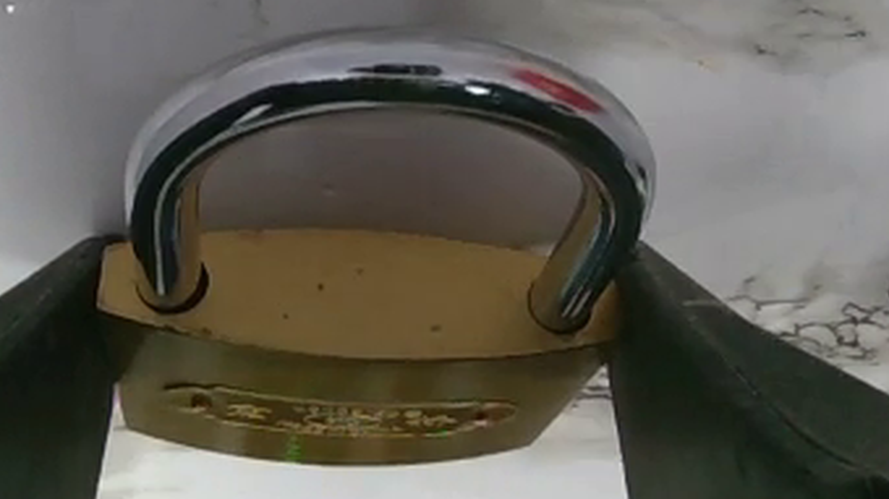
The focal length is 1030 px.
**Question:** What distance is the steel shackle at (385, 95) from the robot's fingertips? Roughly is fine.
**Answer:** Something like 6 centimeters.

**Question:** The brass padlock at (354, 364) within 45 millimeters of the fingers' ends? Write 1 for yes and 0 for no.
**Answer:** 1

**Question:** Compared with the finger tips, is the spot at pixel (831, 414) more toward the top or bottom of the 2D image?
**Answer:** The spot at pixel (831, 414) is closer to the bottom edge than the finger tips.

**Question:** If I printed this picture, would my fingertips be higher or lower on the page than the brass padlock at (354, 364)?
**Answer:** The fingertips are higher in the picture.

